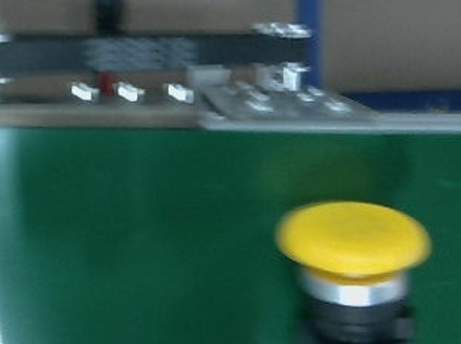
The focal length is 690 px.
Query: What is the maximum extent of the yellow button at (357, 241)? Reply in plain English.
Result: Measured along its longest side, the yellow button at (357, 241) is about 0.046 m.
